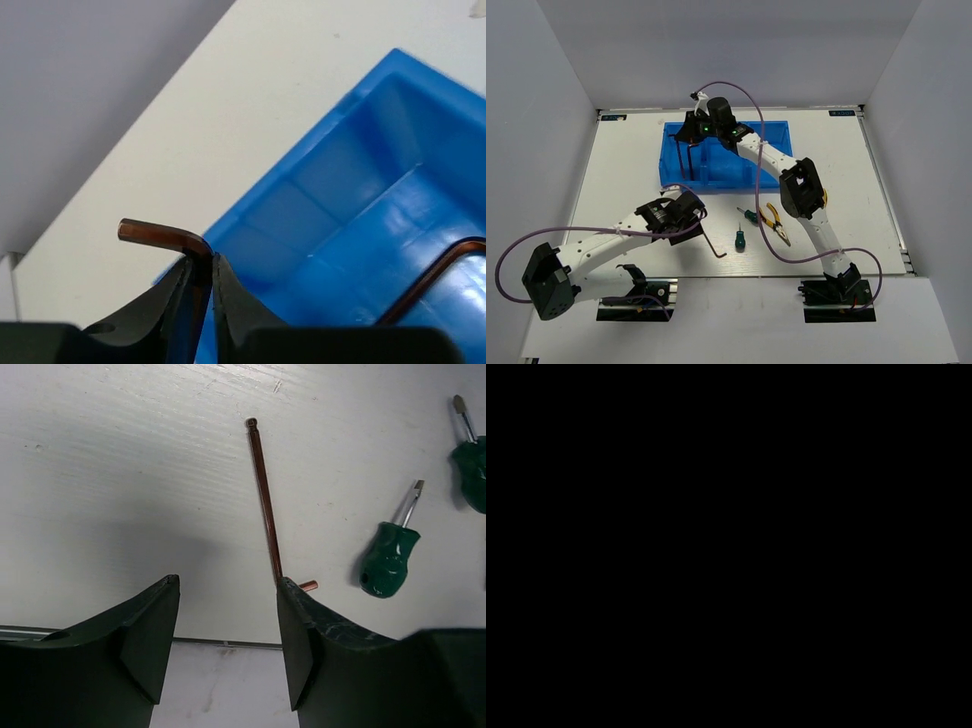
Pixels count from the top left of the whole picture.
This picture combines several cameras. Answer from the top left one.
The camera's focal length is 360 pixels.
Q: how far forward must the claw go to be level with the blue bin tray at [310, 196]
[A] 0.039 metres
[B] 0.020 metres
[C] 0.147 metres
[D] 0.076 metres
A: D
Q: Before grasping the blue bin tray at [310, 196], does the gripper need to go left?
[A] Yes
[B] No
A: B
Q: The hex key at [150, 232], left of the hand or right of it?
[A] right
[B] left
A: B
